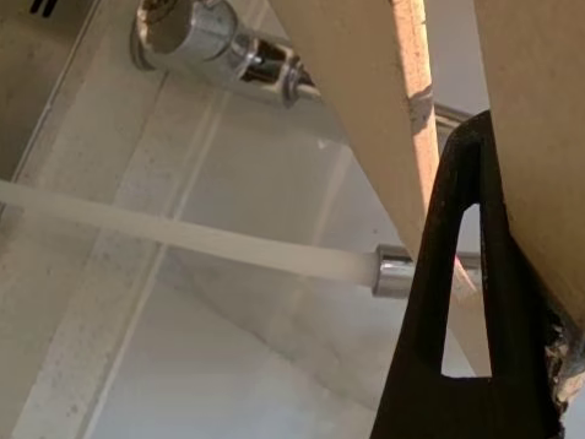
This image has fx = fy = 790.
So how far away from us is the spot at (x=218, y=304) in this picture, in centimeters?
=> 58.8 cm
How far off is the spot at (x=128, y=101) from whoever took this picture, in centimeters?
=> 57.4 cm
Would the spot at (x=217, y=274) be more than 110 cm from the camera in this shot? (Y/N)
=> N
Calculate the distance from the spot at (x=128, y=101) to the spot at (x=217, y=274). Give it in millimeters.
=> 135 mm
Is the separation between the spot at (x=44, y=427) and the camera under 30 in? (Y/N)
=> Y
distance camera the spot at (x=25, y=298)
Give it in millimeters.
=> 549 mm
